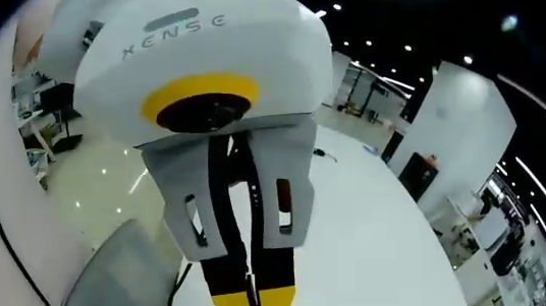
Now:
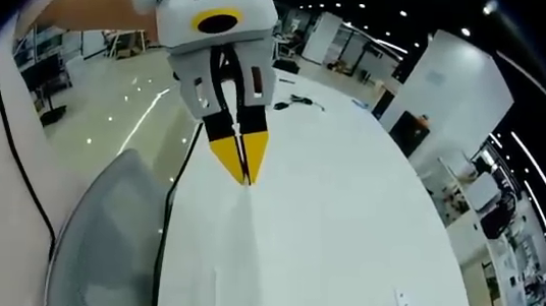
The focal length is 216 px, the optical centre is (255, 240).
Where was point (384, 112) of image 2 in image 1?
[393, 154]
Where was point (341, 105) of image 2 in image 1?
[353, 153]
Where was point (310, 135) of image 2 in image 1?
[323, 192]
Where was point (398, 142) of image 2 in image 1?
[408, 187]
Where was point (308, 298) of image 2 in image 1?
out of view
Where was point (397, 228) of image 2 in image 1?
[409, 288]
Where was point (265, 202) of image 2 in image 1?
hidden
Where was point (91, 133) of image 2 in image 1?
[108, 166]
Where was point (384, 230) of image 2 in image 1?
[396, 292]
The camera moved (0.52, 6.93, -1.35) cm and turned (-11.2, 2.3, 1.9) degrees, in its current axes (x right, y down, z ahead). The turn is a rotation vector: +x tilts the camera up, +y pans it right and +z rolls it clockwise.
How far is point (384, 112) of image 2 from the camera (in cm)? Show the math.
Match in image 1: (393, 154)
Lens distortion: too large to triangulate
Estimated depth ≈ 230.3 cm
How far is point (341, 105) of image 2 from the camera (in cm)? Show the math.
Match in image 1: (353, 153)
Lens distortion: too large to triangulate
Estimated depth ≈ 113.2 cm
